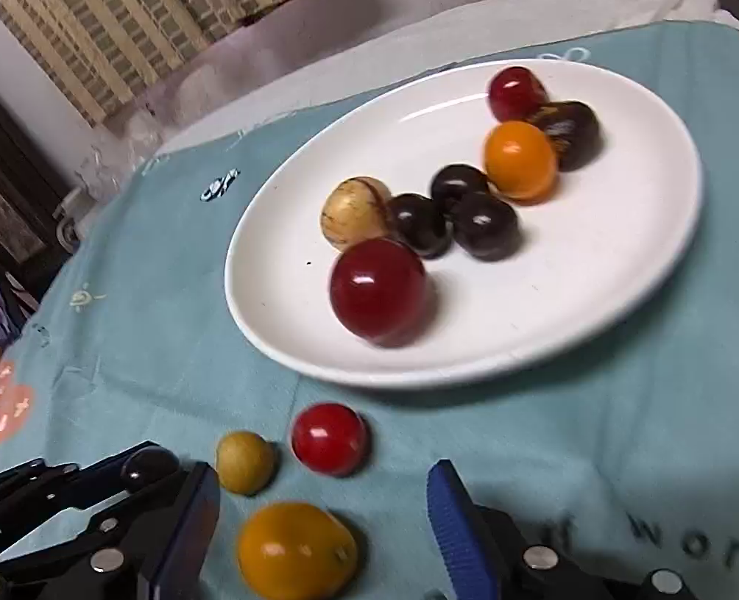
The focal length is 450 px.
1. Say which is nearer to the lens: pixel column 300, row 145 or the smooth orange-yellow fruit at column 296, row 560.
Comparing pixel column 300, row 145 with the smooth orange-yellow fruit at column 296, row 560, the nearer to the camera is the smooth orange-yellow fruit at column 296, row 560.
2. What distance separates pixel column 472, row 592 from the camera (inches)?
Pixel column 472, row 592 sits 2.9 in from the camera.
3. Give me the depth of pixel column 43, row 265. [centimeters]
Measured from the camera, pixel column 43, row 265 is 149.6 cm away.
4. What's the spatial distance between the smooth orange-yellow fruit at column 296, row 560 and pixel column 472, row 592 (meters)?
distance from the smooth orange-yellow fruit at column 296, row 560 to pixel column 472, row 592 is roughly 0.070 m
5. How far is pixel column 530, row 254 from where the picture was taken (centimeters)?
Measured from the camera, pixel column 530, row 254 is 19.5 cm away.
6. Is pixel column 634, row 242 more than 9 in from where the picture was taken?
Nope
